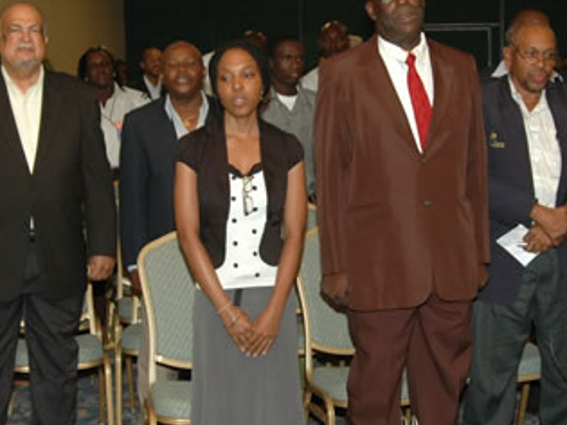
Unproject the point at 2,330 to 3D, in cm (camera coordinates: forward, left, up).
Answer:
(413, 108, -45)

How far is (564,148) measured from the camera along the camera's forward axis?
388cm

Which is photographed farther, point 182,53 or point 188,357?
point 182,53

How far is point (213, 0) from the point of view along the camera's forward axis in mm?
15105

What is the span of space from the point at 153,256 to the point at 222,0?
1152 cm

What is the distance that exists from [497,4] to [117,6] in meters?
5.26

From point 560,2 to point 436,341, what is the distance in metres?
12.1

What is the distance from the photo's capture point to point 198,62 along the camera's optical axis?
4855mm

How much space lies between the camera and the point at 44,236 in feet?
13.3

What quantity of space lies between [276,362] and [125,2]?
40.9 ft

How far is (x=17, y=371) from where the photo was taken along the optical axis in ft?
14.8

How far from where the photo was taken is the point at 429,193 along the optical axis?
3522 mm

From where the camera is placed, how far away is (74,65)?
42.0 feet

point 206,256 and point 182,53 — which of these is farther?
point 182,53

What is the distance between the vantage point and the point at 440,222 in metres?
3.54

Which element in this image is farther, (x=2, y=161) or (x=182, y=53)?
(x=182, y=53)

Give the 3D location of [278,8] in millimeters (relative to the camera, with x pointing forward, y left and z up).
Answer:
(15087, 73, 2859)

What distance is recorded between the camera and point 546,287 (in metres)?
3.87

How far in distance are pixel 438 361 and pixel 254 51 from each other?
48.1 inches

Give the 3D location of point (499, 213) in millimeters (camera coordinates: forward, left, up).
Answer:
(3817, -773, -3)

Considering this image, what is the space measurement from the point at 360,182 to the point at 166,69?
1.57 m
